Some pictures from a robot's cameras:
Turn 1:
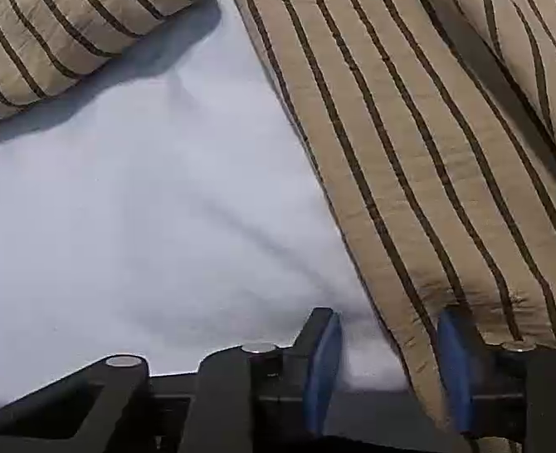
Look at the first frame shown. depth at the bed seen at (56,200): 0.201 m
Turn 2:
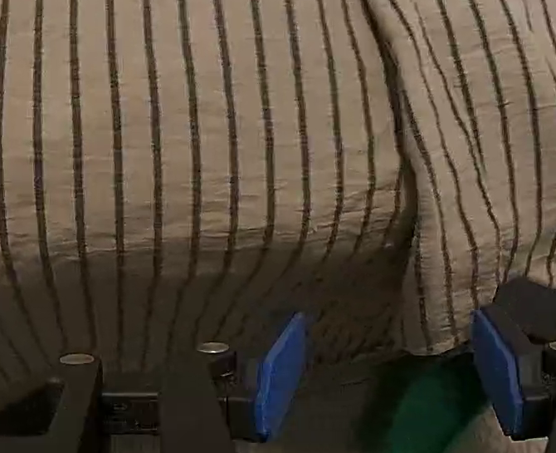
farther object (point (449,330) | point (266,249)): Point (449,330)
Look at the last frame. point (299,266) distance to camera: 0.199 m
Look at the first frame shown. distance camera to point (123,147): 0.203 m
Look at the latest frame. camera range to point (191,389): 0.089 m
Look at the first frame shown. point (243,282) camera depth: 0.178 m
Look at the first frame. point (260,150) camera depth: 0.191 m
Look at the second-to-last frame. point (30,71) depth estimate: 0.188 m
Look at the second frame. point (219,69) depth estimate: 0.176 m
